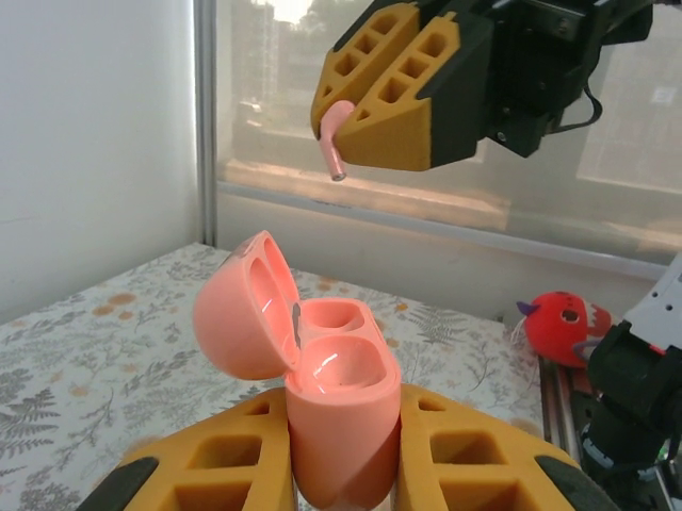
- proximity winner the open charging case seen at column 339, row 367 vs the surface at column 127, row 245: The open charging case seen at column 339, row 367.
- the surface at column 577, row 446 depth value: 0.465 m.
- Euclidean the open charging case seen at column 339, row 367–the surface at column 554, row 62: 0.158 m.
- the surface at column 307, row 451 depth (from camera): 0.071 m.
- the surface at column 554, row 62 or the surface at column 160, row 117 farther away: The surface at column 160, row 117.
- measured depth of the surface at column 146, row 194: 0.808 m.
